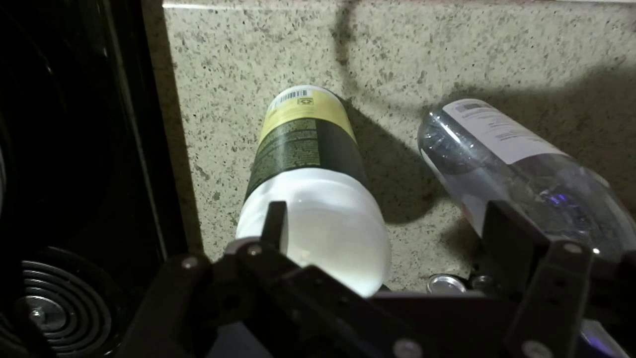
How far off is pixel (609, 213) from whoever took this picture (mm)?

209 mm.

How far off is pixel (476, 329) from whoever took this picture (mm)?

85 mm.

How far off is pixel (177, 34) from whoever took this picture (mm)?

327 mm.

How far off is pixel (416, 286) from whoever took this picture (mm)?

494 mm.

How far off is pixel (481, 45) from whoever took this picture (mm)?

348 mm.

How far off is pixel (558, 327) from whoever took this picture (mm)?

75 mm.

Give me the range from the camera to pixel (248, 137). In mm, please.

377 mm.

